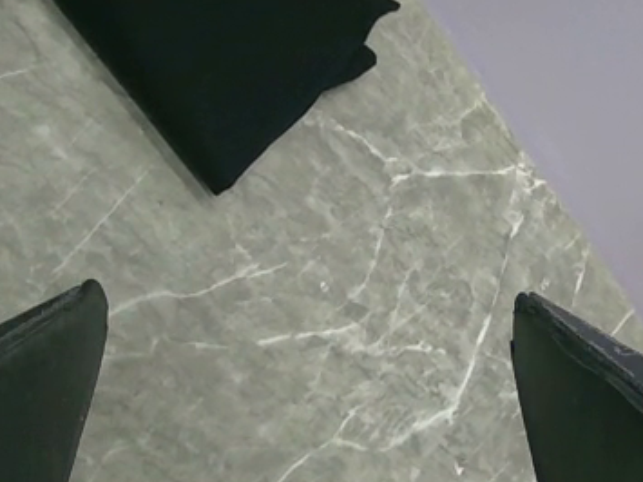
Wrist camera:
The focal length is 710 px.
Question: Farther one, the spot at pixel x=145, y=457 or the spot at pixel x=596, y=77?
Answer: the spot at pixel x=596, y=77

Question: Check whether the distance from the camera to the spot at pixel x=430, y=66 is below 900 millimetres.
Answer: yes

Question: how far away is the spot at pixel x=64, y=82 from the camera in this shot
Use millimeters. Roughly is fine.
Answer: ~401 millimetres

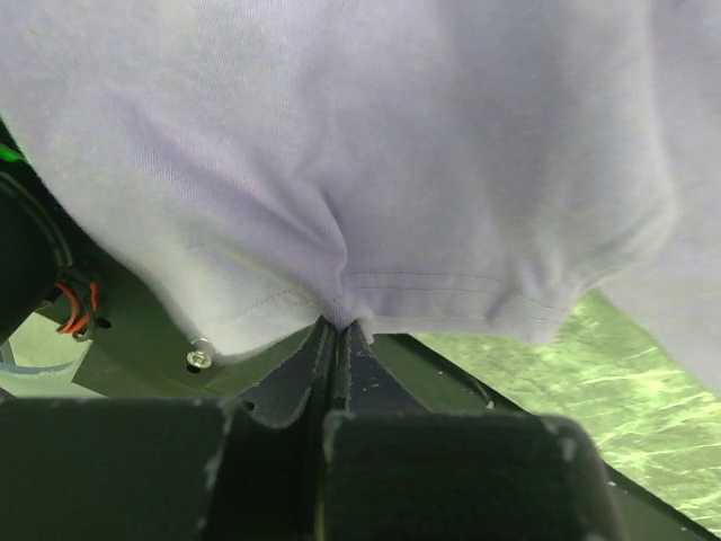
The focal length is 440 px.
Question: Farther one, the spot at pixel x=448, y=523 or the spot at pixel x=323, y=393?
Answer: the spot at pixel x=323, y=393

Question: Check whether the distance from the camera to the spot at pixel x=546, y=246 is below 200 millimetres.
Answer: yes

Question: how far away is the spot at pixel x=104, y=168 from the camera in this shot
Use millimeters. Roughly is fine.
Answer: ~133 millimetres

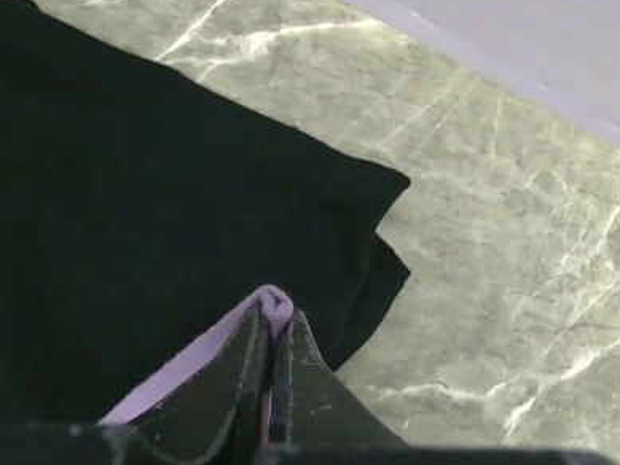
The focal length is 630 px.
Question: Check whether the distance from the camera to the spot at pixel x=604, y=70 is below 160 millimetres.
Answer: no

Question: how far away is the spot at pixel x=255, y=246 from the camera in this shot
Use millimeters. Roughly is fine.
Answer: ~244 millimetres

